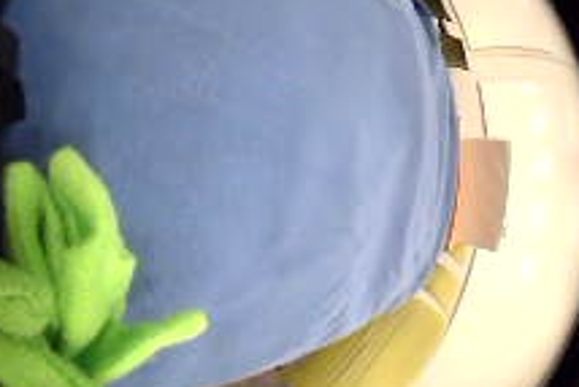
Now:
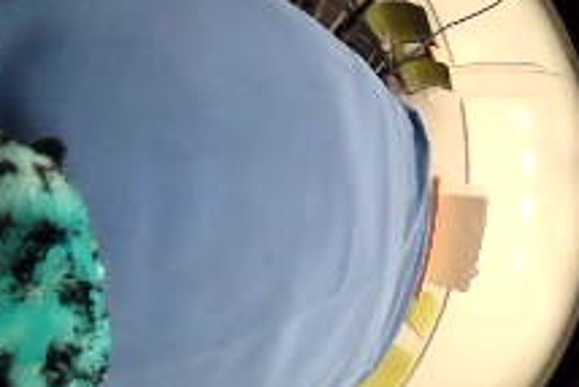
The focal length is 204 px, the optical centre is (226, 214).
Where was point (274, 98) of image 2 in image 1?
out of view
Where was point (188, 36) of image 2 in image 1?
out of view
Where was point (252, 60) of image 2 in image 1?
out of view
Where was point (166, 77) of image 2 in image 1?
out of view
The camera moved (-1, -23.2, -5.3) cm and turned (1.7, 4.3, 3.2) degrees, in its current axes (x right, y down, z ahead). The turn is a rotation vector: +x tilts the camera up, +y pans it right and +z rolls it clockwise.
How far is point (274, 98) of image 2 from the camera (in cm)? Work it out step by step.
Match in image 1: out of view, so can't triangulate
Depth ≈ 8.6 cm
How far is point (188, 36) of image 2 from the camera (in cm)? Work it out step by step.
Match in image 1: out of view, so can't triangulate
Depth ≈ 6.3 cm
